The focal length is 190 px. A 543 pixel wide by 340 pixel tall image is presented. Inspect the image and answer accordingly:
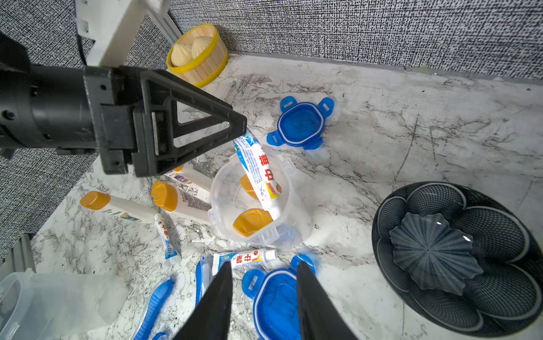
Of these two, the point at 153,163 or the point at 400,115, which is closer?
the point at 153,163

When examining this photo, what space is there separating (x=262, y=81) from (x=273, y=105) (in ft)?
0.269

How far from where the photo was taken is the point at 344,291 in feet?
0.748

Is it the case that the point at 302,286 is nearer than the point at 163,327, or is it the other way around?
the point at 302,286

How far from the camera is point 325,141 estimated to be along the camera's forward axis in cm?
32.1

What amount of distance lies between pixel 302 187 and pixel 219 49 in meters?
0.414

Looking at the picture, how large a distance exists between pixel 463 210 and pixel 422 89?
192mm

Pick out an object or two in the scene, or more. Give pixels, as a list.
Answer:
- cup [299,217]

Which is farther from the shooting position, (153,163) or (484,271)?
(484,271)

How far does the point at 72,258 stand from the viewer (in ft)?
1.423

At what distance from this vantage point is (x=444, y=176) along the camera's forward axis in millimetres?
240

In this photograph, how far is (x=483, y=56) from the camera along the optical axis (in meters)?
0.266

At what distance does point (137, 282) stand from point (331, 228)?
35.0 cm

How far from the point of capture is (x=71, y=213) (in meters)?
0.513

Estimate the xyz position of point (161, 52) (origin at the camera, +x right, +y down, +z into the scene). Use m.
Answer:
(-0.375, -0.380, 0.688)

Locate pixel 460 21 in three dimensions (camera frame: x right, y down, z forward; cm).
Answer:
(26.5, -17.9, 25.5)

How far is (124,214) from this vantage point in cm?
33.3

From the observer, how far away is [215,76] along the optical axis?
0.519 metres
